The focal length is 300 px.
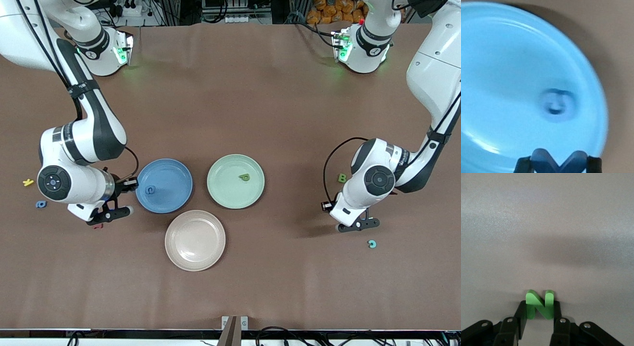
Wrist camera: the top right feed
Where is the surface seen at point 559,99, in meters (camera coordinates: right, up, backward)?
(0.011, -0.012, -0.276)

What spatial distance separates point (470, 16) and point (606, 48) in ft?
0.383

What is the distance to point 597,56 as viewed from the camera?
0.849 feet

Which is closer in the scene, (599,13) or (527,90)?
(599,13)

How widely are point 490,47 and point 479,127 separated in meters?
0.087

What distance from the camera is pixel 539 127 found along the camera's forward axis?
0.970 ft

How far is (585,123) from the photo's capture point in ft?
0.896

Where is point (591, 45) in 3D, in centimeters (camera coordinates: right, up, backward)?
(3.8, 3.6, -25.5)

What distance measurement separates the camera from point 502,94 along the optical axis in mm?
290

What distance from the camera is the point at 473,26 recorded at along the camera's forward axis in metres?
0.263

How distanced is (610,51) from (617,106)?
53 mm

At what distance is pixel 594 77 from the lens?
24.1 cm

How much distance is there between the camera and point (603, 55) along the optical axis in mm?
257

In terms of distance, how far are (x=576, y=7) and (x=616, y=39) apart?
4.3cm

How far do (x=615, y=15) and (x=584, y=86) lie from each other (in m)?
0.065

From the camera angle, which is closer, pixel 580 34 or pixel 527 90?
pixel 580 34

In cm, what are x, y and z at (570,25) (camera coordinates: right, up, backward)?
(2.0, 5.2, -25.2)

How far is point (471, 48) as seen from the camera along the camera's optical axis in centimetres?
27.5

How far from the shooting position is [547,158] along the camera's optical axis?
15.7 centimetres
